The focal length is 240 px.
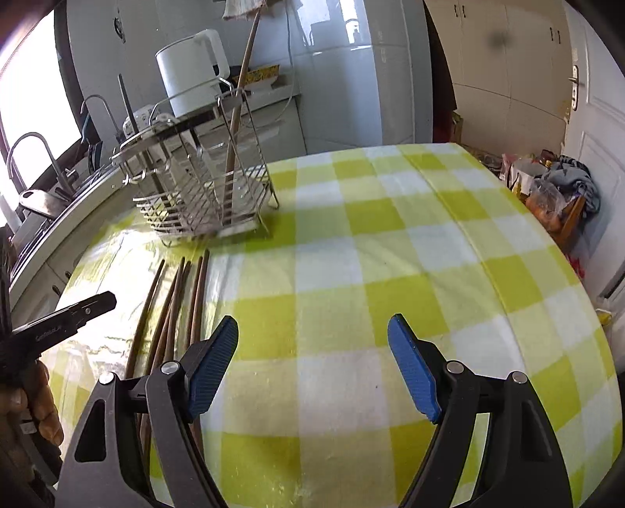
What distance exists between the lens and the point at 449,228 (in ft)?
0.730

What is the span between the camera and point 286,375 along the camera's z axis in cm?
15.6

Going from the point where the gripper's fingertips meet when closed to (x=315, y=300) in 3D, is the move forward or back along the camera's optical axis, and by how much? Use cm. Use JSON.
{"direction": "forward", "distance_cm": 6.6}

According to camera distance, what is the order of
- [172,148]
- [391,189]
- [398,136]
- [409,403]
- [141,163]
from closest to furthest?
[409,403]
[141,163]
[391,189]
[172,148]
[398,136]

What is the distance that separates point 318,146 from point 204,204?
0.641 meters

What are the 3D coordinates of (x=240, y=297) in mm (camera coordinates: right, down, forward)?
(-66, 36, 209)

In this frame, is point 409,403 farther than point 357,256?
No

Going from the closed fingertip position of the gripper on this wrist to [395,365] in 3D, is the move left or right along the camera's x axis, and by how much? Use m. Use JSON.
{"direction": "right", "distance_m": 0.055}

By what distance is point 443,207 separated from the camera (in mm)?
245

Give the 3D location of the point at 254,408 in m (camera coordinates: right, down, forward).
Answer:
(-0.041, 0.104, 0.141)

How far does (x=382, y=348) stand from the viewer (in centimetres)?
15.7

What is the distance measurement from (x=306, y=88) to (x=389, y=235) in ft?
2.108

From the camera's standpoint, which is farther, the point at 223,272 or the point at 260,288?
the point at 223,272

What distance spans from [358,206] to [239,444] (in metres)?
0.258

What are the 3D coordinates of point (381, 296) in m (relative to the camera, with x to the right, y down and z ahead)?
(0.054, 0.030, 0.186)

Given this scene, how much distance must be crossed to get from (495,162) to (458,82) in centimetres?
80.9

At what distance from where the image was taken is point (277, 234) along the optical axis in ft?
0.853

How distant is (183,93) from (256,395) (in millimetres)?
678

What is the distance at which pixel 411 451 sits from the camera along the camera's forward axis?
104mm

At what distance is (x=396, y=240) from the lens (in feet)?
0.736

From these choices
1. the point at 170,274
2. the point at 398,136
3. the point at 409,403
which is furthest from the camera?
the point at 398,136

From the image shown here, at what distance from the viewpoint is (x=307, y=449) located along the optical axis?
11.7cm

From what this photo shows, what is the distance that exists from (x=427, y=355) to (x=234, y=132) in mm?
230

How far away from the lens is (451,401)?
0.179 ft

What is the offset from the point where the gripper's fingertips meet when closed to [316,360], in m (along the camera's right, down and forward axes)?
(0.001, 0.036, 0.031)

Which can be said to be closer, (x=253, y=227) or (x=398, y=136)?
(x=253, y=227)

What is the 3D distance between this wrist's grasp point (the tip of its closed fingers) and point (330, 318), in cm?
5.4
